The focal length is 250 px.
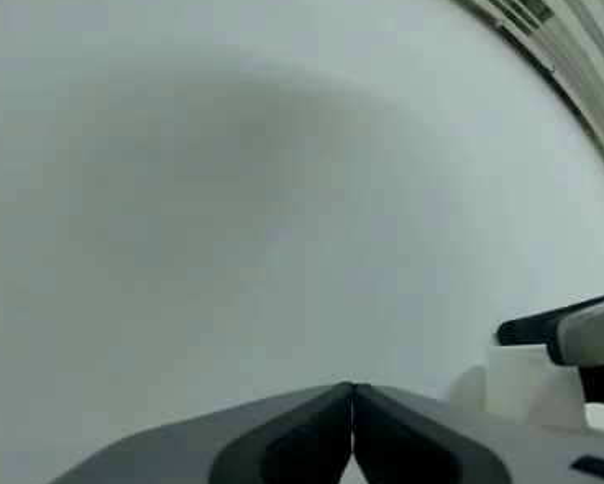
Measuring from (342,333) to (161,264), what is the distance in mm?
108

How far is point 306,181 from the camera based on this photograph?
166 millimetres

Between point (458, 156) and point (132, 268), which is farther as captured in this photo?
point (458, 156)

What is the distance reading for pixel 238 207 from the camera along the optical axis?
0.488 feet

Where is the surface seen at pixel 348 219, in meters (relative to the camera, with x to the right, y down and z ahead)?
(0.031, -0.016, 0.165)

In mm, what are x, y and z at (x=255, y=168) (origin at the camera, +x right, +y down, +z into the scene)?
(-31, -48, 160)

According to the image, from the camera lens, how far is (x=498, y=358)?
142 millimetres

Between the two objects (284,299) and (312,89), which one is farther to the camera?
(312,89)

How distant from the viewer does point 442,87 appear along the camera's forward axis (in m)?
0.268

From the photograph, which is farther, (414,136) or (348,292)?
(414,136)

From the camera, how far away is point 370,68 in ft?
0.766

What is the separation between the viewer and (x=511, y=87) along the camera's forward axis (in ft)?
1.236

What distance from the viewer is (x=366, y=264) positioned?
157 mm

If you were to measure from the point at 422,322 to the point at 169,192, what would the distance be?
0.182 metres

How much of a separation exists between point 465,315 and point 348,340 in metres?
0.105

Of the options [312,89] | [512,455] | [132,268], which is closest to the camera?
[512,455]

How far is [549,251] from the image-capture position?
0.227 metres

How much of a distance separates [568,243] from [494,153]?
202 millimetres

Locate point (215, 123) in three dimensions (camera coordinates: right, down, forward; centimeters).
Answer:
(-6.0, -8.1, 16.3)

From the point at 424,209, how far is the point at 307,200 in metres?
0.099

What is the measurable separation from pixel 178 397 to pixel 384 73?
1.091 ft

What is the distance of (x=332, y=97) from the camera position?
20.1 centimetres

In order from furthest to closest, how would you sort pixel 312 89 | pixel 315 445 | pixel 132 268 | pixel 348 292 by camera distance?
pixel 312 89 > pixel 348 292 > pixel 132 268 > pixel 315 445
